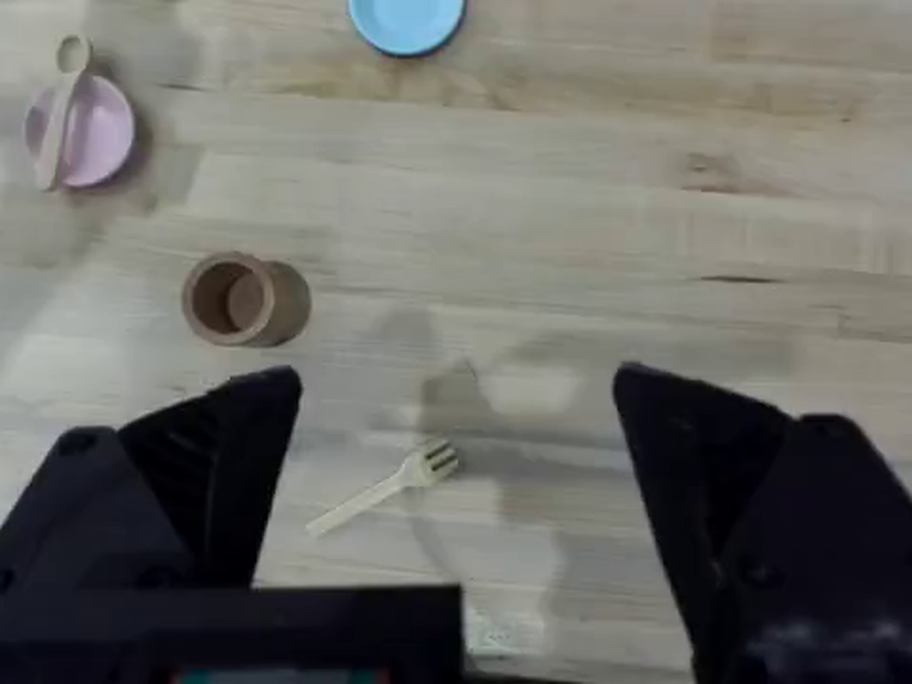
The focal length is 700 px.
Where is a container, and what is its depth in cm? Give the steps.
Pixel: (242, 299)
Edges: (181, 299), (310, 299)
Span in pixels = 310 − 181 = 129 px
Real span ≈ 8.1 cm
Depth = focal length × real span ÷ span in pixels = 700 × 8.1 ÷ 129 = 44.0 cm
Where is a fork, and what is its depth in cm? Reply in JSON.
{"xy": [384, 487], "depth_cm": 46.7}
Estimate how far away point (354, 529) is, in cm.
47.0
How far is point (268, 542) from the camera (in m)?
0.471
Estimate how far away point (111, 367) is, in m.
0.482
